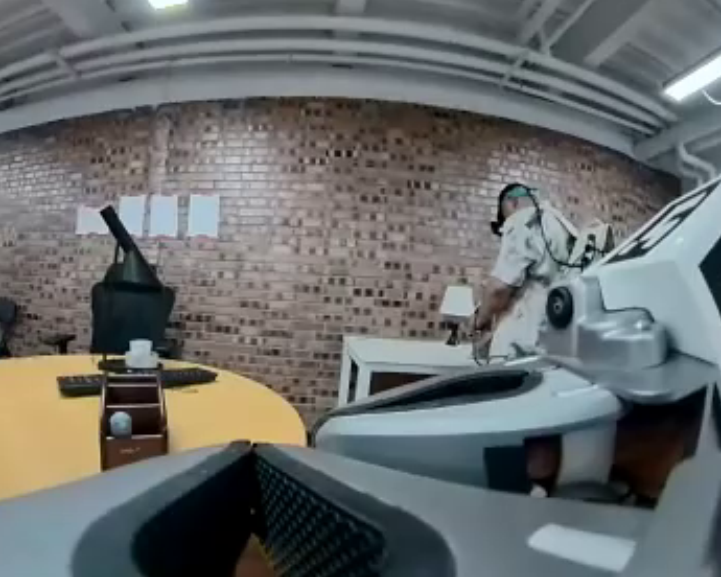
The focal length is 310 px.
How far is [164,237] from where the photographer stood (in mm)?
1828

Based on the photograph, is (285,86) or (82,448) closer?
(82,448)

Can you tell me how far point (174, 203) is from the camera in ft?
6.046

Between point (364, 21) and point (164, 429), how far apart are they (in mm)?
2182

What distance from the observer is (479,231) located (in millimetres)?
2270

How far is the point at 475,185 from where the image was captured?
7.450ft

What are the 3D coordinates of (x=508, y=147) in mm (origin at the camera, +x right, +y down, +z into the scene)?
(1162, -1033, 2342)

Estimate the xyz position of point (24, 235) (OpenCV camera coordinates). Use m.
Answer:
(-2.627, -0.468, 1.560)

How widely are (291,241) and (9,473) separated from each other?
74.00 inches

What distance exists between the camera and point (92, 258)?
171.2 cm

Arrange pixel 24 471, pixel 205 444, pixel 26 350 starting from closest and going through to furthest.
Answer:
pixel 24 471 → pixel 205 444 → pixel 26 350

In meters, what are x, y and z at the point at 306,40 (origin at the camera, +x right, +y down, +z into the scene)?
(-0.227, -1.523, 1.654)

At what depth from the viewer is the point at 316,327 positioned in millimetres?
2037

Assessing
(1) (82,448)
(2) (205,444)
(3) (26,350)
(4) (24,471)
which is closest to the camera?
(4) (24,471)

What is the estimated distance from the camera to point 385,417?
0.111 meters

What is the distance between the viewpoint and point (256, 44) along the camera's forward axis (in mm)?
1605

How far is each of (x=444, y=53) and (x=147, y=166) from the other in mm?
2150

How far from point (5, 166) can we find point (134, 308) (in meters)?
2.126

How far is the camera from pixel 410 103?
86.27 inches

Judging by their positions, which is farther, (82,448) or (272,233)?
(272,233)

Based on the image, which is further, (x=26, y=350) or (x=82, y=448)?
(x=26, y=350)

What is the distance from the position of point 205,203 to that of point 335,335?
124.2 cm

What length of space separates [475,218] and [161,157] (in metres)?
2.247
